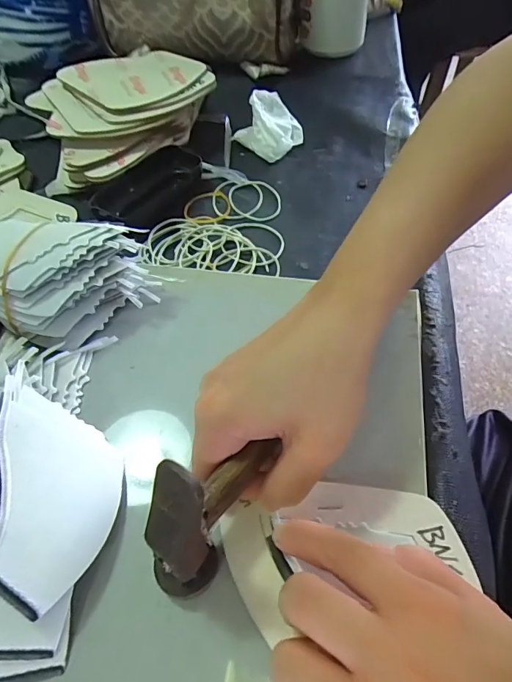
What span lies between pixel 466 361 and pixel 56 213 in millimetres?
1058

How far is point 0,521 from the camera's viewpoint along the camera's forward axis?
0.194 meters

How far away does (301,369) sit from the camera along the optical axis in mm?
185

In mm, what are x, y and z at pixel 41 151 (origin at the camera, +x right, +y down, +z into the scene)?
(-240, -212, 480)

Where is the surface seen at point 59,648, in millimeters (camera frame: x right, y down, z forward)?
(-89, 139, 193)

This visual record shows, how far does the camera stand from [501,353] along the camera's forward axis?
1.139 m

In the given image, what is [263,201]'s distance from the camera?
41.0cm

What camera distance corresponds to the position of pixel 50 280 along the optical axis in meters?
0.265

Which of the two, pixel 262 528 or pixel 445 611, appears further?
pixel 262 528

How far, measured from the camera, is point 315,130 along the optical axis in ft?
1.524

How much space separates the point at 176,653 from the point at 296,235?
31.3cm

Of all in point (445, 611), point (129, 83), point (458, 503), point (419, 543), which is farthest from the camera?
point (129, 83)

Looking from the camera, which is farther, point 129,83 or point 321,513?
point 129,83

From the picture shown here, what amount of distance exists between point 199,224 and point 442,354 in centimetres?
23.3

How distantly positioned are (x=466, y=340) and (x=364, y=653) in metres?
1.151

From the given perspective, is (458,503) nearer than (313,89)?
Yes

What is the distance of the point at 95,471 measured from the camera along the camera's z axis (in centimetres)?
22.9

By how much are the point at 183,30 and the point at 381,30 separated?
0.946 ft

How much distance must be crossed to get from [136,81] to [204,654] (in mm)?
474

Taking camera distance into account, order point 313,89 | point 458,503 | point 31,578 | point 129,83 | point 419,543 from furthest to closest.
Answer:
point 313,89 → point 129,83 → point 458,503 → point 419,543 → point 31,578

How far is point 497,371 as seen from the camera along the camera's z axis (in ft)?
3.637

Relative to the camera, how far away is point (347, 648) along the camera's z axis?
0.150m

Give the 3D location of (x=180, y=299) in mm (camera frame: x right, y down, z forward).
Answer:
(-55, -30, 315)
